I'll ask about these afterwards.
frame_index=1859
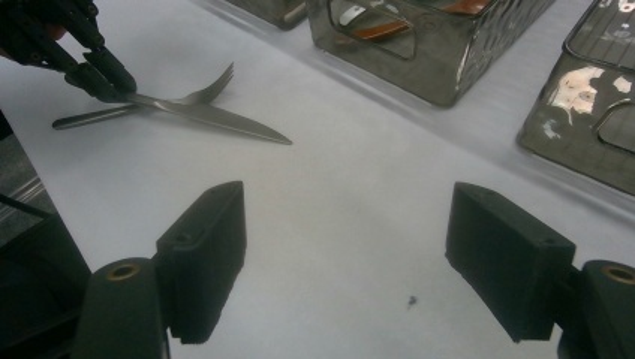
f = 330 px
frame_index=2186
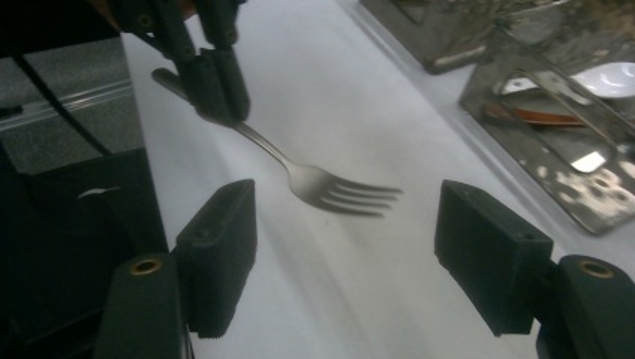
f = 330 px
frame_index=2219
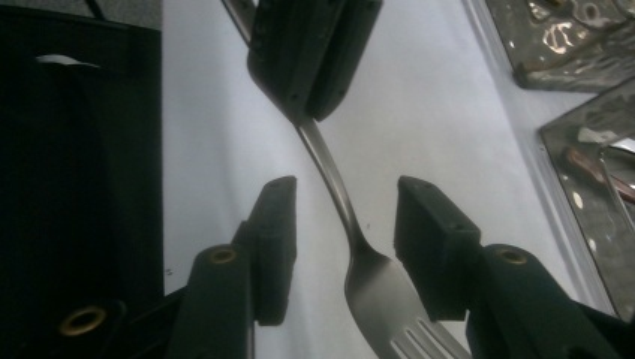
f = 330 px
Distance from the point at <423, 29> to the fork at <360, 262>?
Approximately 22.9 centimeters

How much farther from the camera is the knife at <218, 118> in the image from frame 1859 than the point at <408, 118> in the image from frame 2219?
6.7 centimeters

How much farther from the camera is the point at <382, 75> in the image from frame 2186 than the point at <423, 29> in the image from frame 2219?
5.9 centimeters

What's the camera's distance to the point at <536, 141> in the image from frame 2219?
Approximately 24.7 centimeters

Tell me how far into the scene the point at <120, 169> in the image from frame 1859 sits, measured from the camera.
Approximately 27.2 centimeters

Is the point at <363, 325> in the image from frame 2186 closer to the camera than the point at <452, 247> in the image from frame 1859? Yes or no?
No

